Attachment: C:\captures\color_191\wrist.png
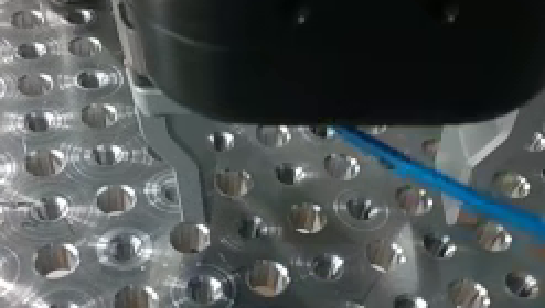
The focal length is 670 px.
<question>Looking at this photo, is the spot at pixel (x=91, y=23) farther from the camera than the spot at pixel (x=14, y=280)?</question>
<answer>Yes</answer>
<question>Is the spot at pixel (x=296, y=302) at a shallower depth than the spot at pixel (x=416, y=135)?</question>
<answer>Yes</answer>
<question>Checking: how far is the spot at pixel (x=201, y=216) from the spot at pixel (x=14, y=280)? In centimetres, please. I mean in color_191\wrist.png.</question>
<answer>About 4.1 cm apart.</answer>
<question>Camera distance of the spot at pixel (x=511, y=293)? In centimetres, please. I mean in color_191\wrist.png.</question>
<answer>15.0 cm from the camera.</answer>
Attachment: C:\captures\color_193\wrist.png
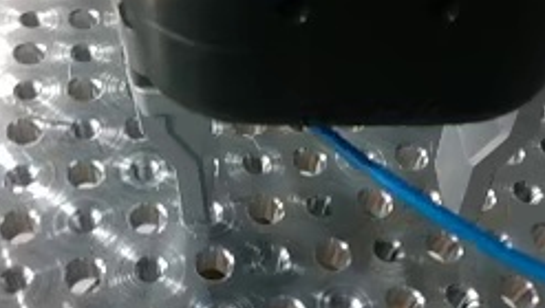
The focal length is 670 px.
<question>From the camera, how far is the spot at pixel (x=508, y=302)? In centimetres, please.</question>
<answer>15.6 cm.</answer>
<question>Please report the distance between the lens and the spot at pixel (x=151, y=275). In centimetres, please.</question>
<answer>I'd say 15.0 cm.</answer>
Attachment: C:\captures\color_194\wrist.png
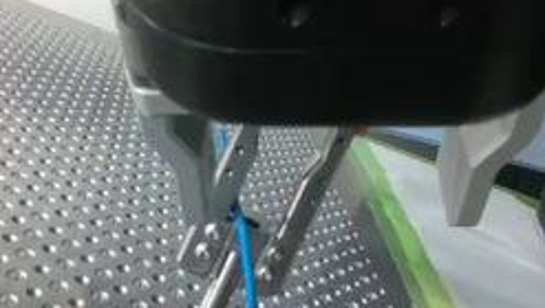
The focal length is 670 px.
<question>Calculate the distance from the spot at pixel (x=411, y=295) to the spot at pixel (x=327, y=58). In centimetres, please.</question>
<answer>Looks like 41.6 cm.</answer>
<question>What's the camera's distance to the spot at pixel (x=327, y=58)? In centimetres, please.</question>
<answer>About 8.8 cm from the camera.</answer>
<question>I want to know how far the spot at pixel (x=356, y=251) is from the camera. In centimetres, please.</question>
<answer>The depth is 50.9 cm.</answer>
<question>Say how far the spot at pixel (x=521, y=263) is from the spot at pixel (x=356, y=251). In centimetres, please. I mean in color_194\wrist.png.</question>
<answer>Looks like 25.2 cm.</answer>
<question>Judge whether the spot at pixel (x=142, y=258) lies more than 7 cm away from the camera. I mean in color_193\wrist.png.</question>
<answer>Yes</answer>
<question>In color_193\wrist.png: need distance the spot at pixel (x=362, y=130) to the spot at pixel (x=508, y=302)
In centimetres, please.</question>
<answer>Around 5.9 cm.</answer>
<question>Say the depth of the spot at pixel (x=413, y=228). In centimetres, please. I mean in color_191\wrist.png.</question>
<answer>16.0 cm from the camera.</answer>
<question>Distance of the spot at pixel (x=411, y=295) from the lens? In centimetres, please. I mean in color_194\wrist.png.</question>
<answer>47.8 cm.</answer>
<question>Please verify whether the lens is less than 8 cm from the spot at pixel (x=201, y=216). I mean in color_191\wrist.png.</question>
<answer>No</answer>
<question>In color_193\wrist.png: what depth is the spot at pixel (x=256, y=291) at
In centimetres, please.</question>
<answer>Roughly 15.0 cm.</answer>
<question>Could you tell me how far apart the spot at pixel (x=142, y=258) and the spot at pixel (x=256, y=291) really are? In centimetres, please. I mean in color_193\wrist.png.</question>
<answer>approx 2.7 cm</answer>
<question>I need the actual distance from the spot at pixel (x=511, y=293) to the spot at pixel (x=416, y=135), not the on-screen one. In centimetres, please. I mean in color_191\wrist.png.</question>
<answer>I get 5.1 cm.</answer>
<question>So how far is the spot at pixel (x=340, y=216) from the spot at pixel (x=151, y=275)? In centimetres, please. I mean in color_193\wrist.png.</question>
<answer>I'd say 4.8 cm.</answer>
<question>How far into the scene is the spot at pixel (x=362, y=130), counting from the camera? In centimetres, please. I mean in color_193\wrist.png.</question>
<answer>The camera is 18.4 cm from the spot at pixel (x=362, y=130).</answer>
